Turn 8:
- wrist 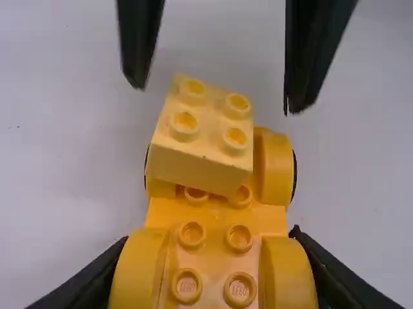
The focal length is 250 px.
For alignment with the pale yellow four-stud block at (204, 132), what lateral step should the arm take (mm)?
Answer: left: 3 mm
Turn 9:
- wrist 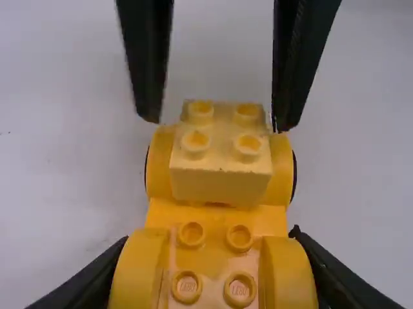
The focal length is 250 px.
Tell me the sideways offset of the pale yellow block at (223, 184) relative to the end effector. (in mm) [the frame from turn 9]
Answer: right: 3 mm
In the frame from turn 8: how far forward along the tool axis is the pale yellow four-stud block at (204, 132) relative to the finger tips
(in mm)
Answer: 7 mm
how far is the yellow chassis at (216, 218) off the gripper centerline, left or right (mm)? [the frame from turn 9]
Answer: right: 1 mm
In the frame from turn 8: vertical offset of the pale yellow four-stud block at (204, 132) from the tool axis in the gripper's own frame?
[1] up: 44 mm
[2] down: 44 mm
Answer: 1
